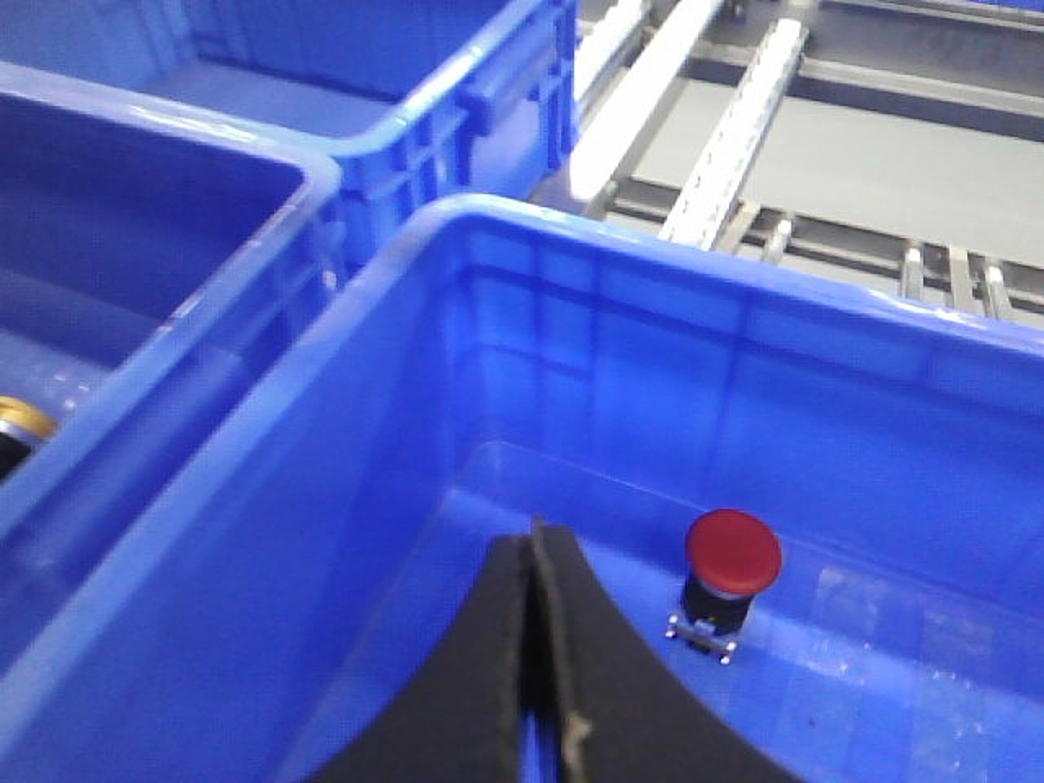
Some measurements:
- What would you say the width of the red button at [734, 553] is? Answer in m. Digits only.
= 0.037
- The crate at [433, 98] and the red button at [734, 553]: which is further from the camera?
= crate
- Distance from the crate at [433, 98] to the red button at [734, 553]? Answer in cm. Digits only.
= 27.4
